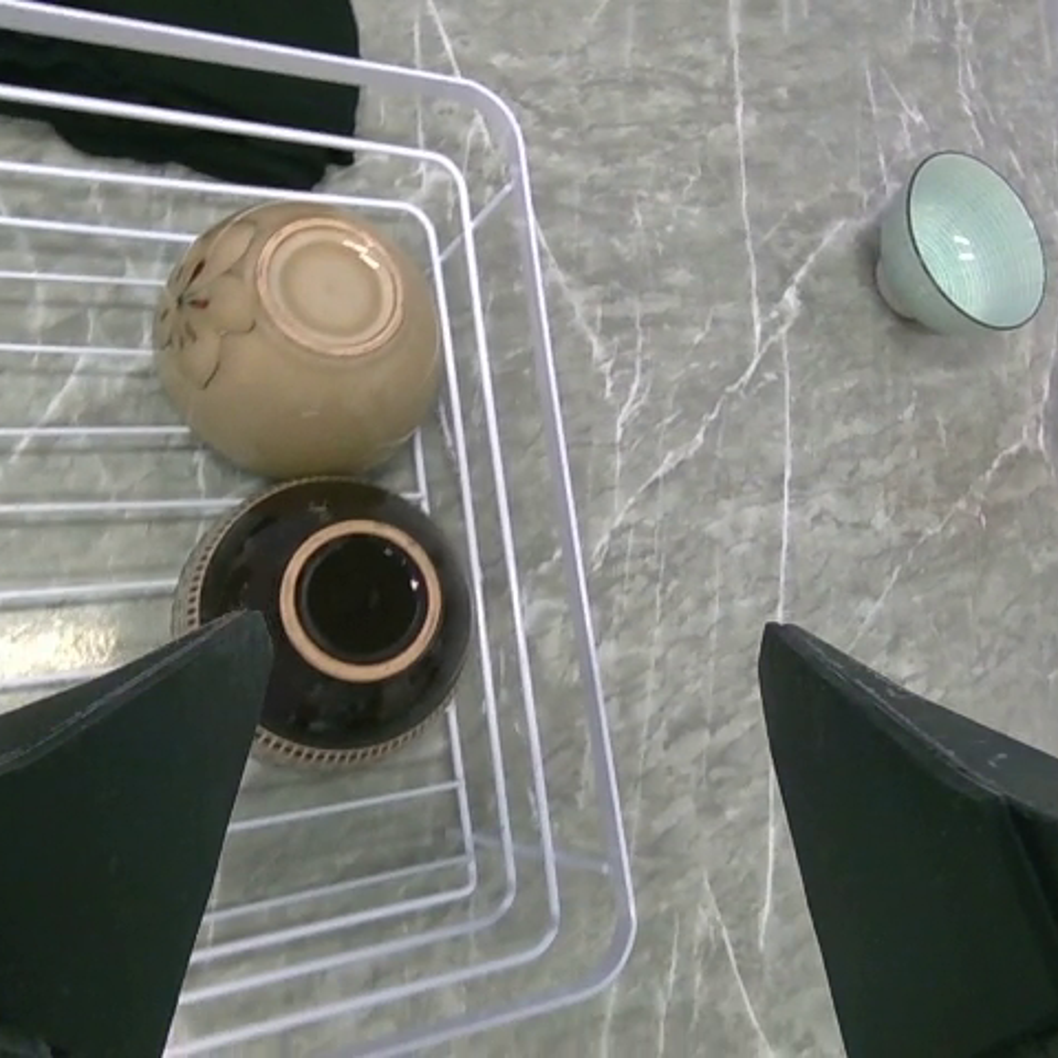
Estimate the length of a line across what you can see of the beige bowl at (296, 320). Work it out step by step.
Real size ≈ 10.3 cm
Edges: (155, 340), (437, 340)
Size in the image = 437 - 155 = 282 px
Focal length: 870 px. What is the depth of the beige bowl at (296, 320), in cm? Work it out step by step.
Depth = focal length * real size / size in the image = 870 * 10.3 / 282 = 31.8 cm
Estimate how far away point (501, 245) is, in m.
0.432
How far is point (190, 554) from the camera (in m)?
0.343
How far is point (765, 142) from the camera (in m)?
0.525
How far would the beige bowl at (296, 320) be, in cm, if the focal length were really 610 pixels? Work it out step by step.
Depth = focal length * real size / size in the image = 610 * 10.3 / 282 = 22.3 cm
